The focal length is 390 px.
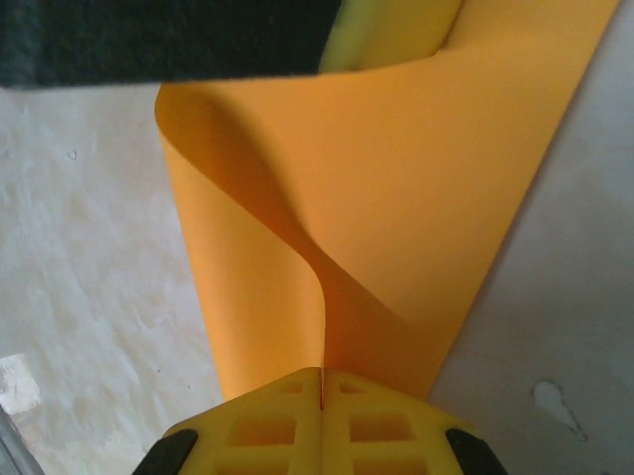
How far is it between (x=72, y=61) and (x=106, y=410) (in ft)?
0.55

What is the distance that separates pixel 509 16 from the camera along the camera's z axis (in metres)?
0.07

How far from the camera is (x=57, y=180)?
16.6 cm

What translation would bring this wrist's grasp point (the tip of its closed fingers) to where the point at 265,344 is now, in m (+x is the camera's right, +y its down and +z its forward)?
(-0.015, -0.007, 0.014)

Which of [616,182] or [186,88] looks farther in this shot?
[186,88]

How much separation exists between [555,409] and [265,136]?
8.7cm

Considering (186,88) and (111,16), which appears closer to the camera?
(111,16)

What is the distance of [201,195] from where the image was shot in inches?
4.26

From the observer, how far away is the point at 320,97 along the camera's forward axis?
0.09 metres

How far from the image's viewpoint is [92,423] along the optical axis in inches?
6.81

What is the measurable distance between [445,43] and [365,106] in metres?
0.02

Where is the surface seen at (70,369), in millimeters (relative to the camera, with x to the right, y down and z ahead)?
(-114, 59, 179)

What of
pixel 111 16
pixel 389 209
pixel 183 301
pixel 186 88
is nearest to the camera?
pixel 111 16

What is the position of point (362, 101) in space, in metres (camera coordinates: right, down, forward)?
(0.010, -0.031, 0.085)

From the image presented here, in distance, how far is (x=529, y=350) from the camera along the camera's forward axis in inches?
2.92

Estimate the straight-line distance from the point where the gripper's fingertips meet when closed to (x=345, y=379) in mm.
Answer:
13

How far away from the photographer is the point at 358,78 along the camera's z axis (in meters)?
0.09

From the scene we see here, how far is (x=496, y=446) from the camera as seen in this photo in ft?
0.26

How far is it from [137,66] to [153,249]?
0.10 meters

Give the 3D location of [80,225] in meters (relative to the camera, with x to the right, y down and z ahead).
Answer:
(-0.098, -0.007, 0.160)

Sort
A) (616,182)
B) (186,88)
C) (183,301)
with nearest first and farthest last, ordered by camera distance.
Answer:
(616,182) → (186,88) → (183,301)

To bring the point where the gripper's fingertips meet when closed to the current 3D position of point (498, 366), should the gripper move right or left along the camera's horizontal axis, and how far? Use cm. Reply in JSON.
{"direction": "right", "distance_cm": 3.6}

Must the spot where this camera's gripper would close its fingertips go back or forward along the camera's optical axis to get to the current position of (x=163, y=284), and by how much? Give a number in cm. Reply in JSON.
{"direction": "forward", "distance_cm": 4.0}

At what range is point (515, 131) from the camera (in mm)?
71

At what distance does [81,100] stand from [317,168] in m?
0.11

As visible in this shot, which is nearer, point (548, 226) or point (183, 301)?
point (548, 226)

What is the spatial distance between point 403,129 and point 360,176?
0.046 ft
